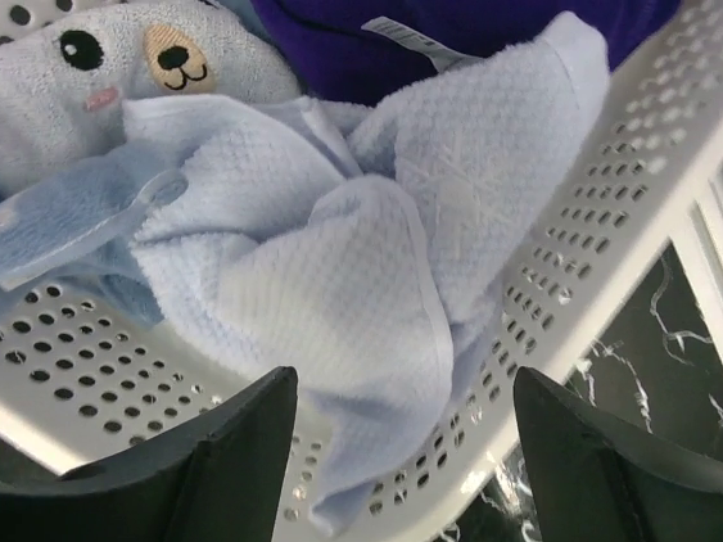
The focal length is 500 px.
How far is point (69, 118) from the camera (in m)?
0.18
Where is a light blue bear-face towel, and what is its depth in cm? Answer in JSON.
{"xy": [329, 256], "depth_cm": 19.5}
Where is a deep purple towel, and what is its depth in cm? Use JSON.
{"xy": [348, 63], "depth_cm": 19.8}
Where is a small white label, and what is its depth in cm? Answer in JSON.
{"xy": [443, 57], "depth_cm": 19.0}
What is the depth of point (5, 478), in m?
0.28
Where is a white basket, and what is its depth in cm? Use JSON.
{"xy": [688, 95], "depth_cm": 18.6}
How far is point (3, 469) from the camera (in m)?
0.28
